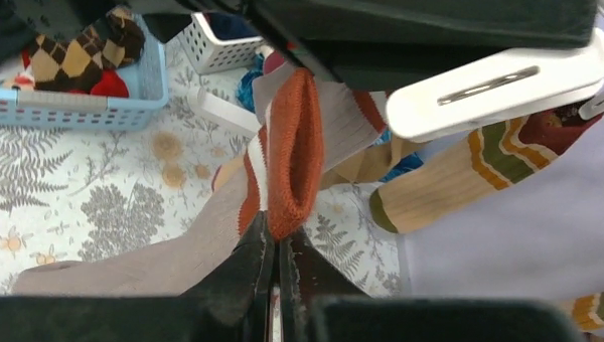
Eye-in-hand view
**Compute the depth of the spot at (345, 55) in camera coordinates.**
about 0.155 meters

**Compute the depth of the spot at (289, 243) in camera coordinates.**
about 0.111 meters

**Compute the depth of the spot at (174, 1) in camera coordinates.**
about 0.200 meters

